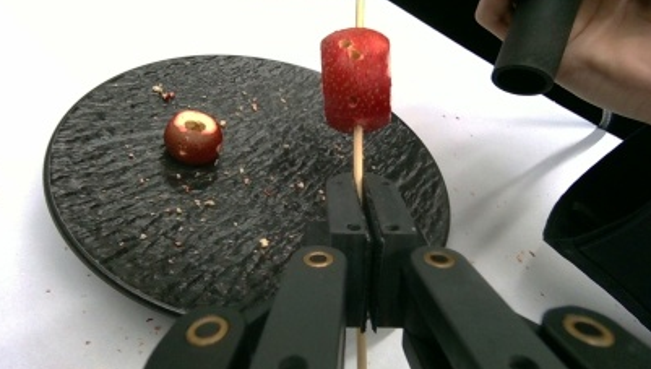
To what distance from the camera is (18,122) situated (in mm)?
190

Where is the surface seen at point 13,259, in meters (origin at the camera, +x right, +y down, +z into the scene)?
(-0.126, 0.030, 0.140)

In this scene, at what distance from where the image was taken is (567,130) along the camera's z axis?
0.378m

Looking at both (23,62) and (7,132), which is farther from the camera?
(23,62)

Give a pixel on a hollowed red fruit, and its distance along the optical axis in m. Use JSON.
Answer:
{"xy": [194, 137], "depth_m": 0.180}

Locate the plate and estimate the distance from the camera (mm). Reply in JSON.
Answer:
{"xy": [99, 208], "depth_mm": 145}

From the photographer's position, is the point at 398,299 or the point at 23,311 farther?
the point at 23,311

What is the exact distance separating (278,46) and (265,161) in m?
0.183

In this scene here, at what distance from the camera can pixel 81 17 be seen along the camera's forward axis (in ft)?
0.941

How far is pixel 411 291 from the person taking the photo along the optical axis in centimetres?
7.2

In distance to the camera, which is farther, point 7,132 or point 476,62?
point 476,62

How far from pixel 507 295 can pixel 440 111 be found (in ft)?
0.628

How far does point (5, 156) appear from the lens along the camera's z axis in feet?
0.568

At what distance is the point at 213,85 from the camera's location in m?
0.238

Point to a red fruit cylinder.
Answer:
(354, 78)

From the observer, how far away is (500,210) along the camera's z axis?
24.9cm

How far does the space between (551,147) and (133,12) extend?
41.1 centimetres

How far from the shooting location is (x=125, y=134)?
184 millimetres

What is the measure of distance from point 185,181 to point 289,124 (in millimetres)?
85

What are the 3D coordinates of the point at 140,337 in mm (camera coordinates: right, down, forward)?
(-70, 58, 132)
